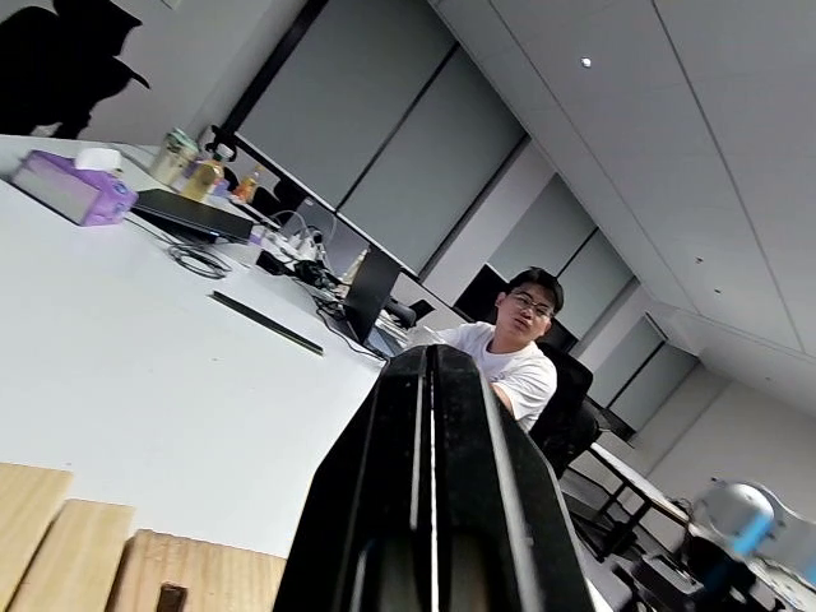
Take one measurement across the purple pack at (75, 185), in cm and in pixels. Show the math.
Physical size ≈ 6.8 cm
Edges: (60, 212), (86, 169)
Apparent size = sqrt((86 - 60)^2 + (212 - 169)^2) = 50 px
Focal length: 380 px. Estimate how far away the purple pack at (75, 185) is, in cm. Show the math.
Distance = focal length * physical size / apparent size = 380 * 6.8 / 50 = 51.7 cm
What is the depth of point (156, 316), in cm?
47.7
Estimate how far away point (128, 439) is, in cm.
29.6
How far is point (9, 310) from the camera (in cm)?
32.5
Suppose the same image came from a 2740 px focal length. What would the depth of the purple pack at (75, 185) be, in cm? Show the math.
Distance = focal length * physical size / apparent size = 2740 * 6.8 / 50 = 372.6 cm
